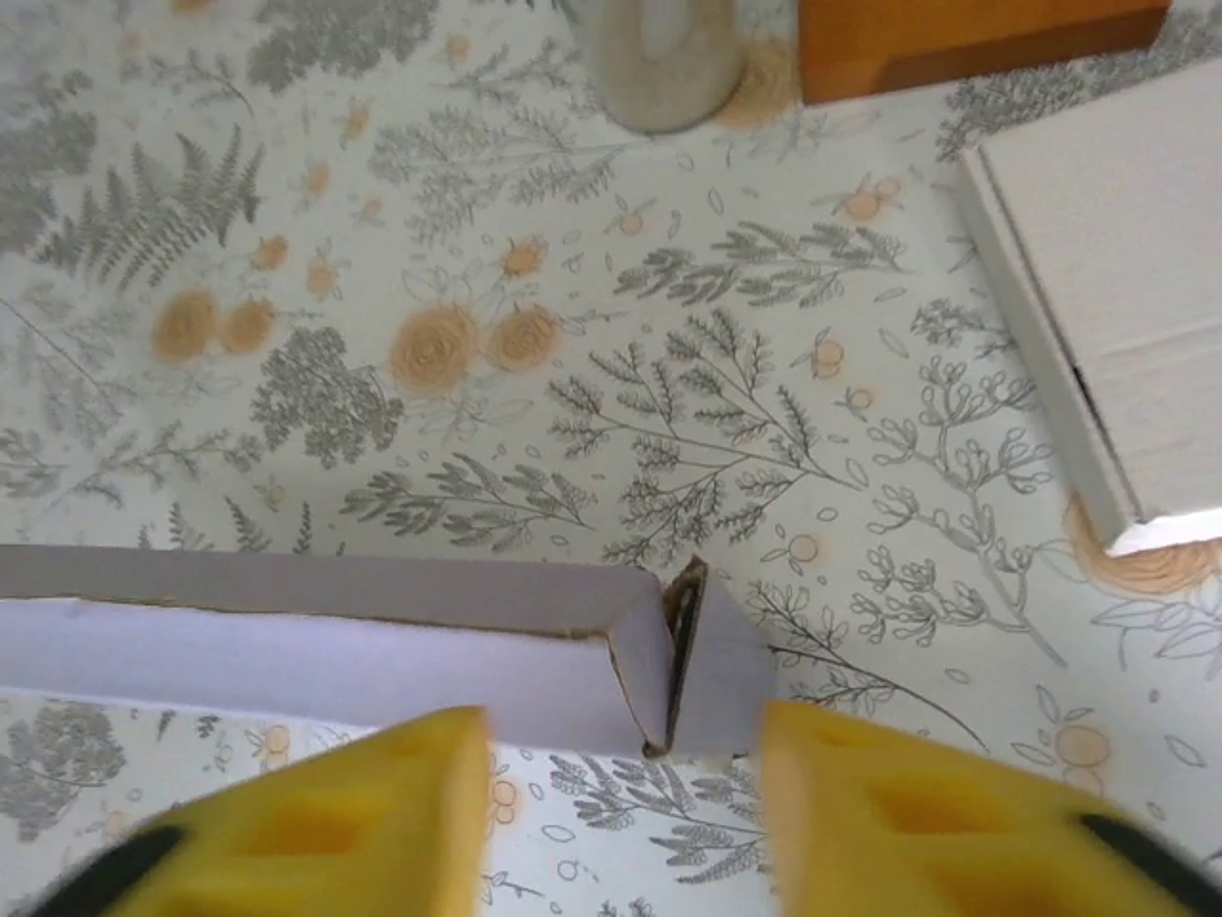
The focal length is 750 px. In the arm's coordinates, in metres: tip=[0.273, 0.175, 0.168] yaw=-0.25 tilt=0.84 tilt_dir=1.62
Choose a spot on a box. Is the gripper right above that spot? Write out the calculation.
Box: pixel (1093, 205)
Going straight down, the gripper lands at: (662, 740)
Error right in the picture ~ 0.110 m
Error up in the picture ~ 0.145 m
Picture right, in the arm's axes = (cos(yaw), sin(yaw)) = (cos(-0.25), sin(-0.25)) = (0.969, -0.247)
Picture up, in the arm's axes = (-sin(yaw), cos(yaw)) = (0.247, 0.969)
Move = error right * picture right + error up * picture up = 0.110 * (0.969, -0.247) + 0.145 * (0.247, 0.969) = (0.142, 0.113) m
Target = tip + move = (0.273, 0.175) + (0.142, 0.113) = (0.415, 0.288) m
Length of the move = sqrt(0.142**2 + 0.113**2) = 0.181 m
Lined up (within 0.02 m)? 0.181 >= 0.02, so no
